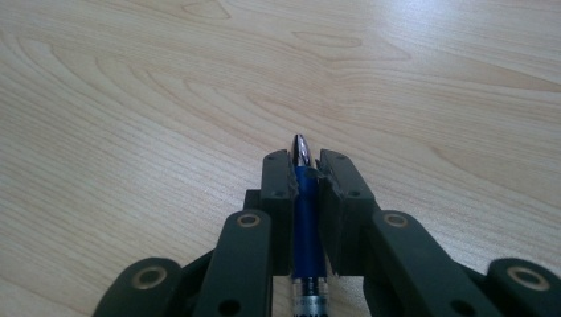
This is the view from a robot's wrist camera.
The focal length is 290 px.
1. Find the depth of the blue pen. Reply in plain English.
In camera coordinates, the blue pen has a depth of 8.4 cm.
